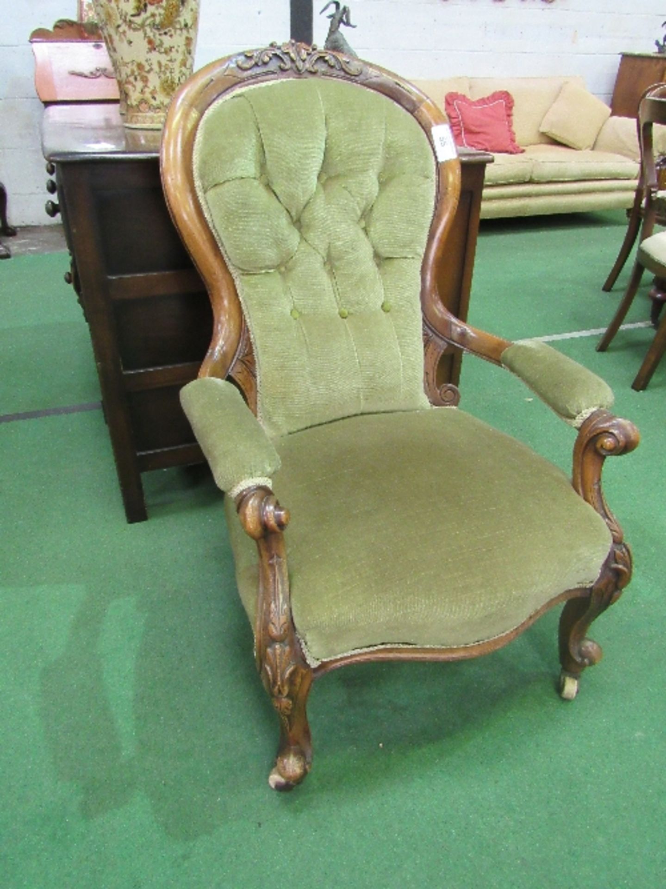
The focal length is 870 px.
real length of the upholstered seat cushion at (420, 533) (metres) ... 0.56
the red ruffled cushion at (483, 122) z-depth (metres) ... 4.05
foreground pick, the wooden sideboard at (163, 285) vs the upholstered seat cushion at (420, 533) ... upholstered seat cushion
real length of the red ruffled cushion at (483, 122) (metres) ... 0.43
